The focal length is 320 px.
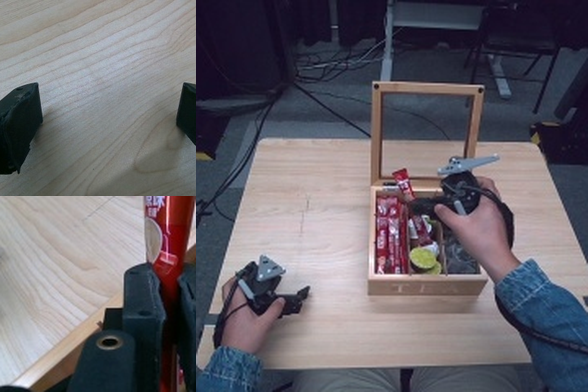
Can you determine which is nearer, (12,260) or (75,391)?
(75,391)

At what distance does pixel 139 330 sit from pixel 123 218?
12.14 inches

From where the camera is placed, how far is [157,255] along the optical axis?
0.305 feet

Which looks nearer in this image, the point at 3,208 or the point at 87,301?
the point at 87,301

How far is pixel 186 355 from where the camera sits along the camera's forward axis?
82 mm

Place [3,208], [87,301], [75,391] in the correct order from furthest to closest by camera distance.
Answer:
1. [3,208]
2. [87,301]
3. [75,391]

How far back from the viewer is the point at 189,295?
0.273ft

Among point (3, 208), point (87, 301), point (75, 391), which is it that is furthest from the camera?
point (3, 208)

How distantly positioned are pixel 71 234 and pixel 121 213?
6.4 centimetres

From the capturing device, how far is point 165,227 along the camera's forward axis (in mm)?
88

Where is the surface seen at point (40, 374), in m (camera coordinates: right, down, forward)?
(-0.036, 0.052, 0.220)

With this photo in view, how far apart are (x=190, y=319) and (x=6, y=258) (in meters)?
0.344

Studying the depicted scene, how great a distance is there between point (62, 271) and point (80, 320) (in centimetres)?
6.6

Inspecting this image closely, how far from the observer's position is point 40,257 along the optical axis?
37.6 centimetres

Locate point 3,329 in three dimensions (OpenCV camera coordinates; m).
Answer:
(-0.094, 0.035, 0.343)

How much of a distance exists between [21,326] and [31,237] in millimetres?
116

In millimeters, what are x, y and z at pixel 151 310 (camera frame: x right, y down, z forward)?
(13, 4, 76)

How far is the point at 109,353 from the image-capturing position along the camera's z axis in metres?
0.067

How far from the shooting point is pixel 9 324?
0.343 metres

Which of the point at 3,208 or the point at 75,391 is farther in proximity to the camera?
the point at 3,208

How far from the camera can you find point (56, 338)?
1.044 feet

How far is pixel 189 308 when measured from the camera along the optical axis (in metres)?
0.080

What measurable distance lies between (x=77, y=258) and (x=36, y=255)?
0.053 m
